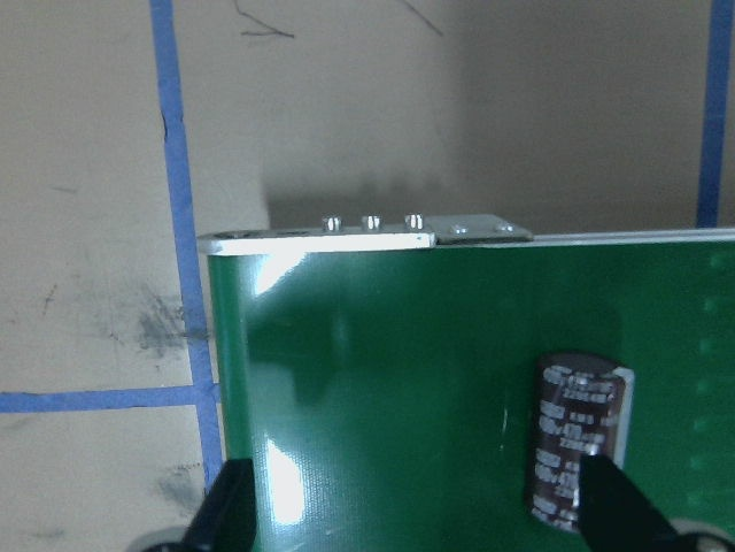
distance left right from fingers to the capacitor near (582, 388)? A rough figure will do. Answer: 6 cm to the right.
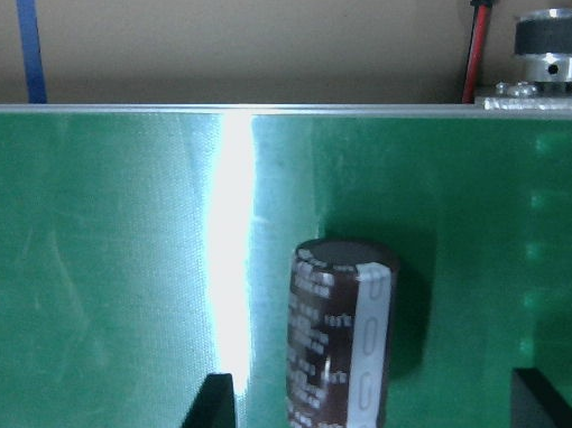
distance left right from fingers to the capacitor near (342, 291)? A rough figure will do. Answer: 1 cm to the left.
